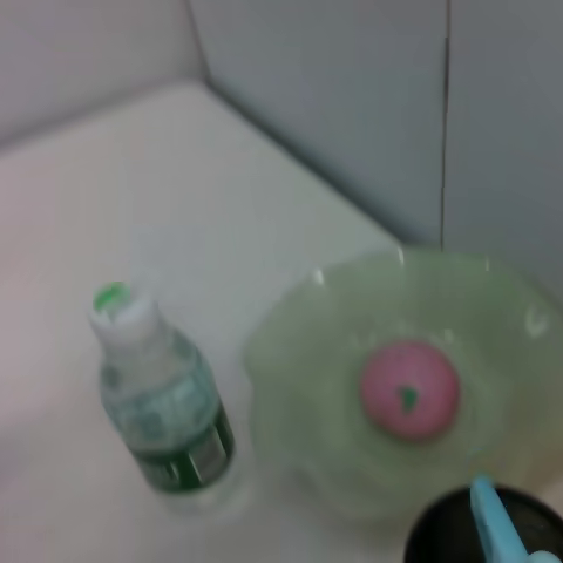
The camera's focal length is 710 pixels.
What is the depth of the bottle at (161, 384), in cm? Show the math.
Actual size ≈ 5.8 cm
Opposite edges: (107, 414), (205, 361)
Apparent size = sqrt((205 - 107)^2 + (414 - 361)^2) = 111 px
Distance from the camera = focal length * actual size / apparent size = 710 * 5.8 / 111 = 37.1 cm
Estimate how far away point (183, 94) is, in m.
0.813
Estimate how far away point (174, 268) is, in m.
0.614
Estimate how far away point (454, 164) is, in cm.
51.9
